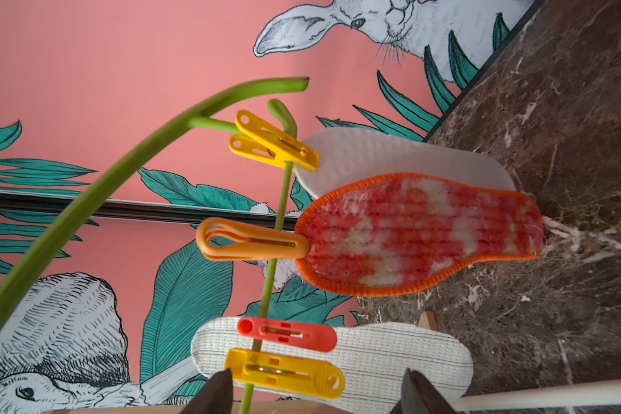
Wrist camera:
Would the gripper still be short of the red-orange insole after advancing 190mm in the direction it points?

no

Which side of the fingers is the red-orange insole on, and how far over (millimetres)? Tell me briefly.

53mm right.

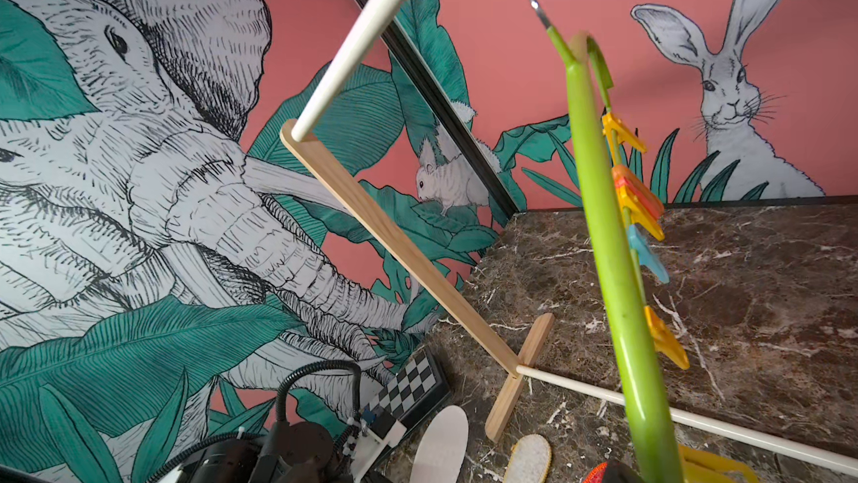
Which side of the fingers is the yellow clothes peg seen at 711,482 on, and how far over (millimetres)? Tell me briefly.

94mm right.

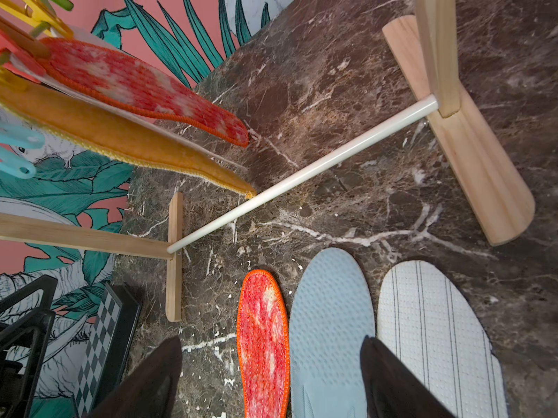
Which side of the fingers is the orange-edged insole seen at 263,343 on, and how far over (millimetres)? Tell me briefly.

7mm left.

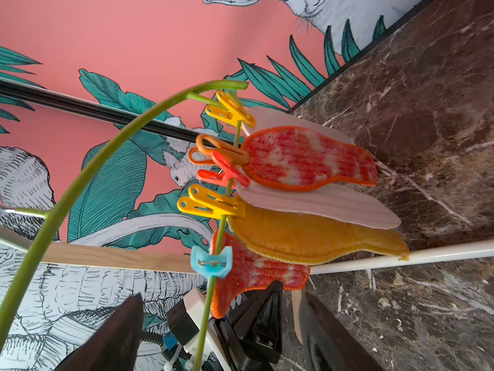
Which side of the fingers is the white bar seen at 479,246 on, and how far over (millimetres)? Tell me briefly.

240mm right.

